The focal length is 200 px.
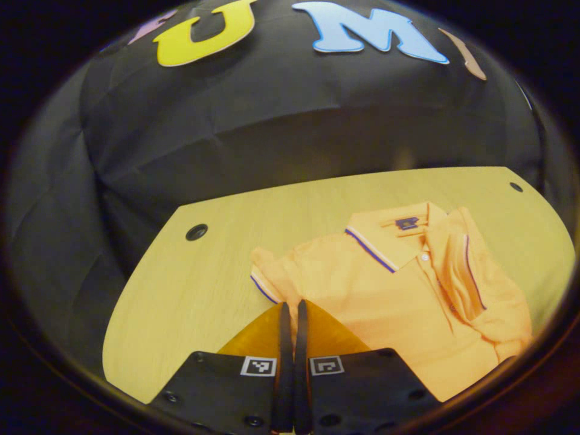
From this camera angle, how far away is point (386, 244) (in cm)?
23.9

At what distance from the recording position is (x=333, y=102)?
34.9 cm

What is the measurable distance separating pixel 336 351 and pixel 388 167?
0.481m

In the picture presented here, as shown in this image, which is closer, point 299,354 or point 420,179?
point 299,354

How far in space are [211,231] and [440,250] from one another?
399 mm

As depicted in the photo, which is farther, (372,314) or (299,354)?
(372,314)

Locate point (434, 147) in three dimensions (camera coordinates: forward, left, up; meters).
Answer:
(0.373, -0.381, 0.212)

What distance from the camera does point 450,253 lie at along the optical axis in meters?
0.176

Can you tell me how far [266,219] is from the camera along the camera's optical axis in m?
0.366

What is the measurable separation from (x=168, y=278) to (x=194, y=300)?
91 mm

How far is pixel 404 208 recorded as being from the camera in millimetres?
294

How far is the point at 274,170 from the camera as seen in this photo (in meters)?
0.456

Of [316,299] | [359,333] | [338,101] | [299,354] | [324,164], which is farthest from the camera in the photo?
[324,164]

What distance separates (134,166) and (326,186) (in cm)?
61.3

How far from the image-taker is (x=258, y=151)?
1.414 ft

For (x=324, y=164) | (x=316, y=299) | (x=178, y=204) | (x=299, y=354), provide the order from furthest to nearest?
(x=178, y=204)
(x=324, y=164)
(x=316, y=299)
(x=299, y=354)

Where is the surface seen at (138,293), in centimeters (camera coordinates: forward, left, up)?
(25.6, 29.2, -16.4)

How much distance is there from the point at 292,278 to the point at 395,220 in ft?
0.661

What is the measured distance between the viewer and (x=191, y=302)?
0.228m

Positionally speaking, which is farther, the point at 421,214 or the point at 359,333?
the point at 421,214

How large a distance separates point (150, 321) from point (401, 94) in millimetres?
693

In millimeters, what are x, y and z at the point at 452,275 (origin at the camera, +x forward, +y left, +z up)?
(148, -181, -73)

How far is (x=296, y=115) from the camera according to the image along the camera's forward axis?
0.377 meters
